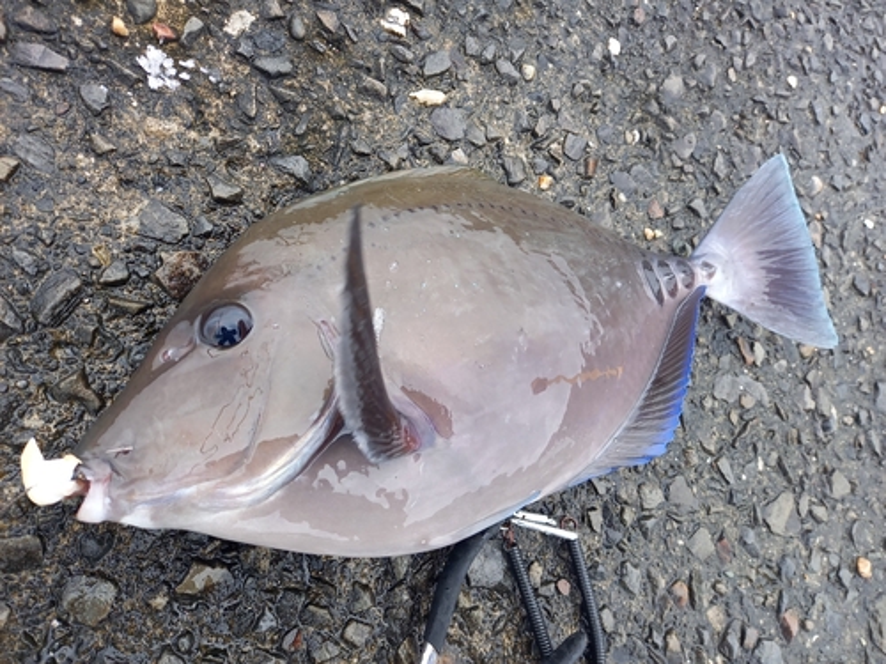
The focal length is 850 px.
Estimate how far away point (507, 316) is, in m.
0.38
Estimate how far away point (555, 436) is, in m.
0.40
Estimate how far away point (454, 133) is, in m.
0.51
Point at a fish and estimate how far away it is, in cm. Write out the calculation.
Location: (426, 367)
Edge pixels: (22, 473), (816, 261)
Apparent size = sqrt((816 - 22)^2 + (473 - 261)^2) = 822 px
True size ≈ 35.0 cm
Distance = focal length * true size / apparent size = 850 * 35.0 / 822 = 36.2 cm
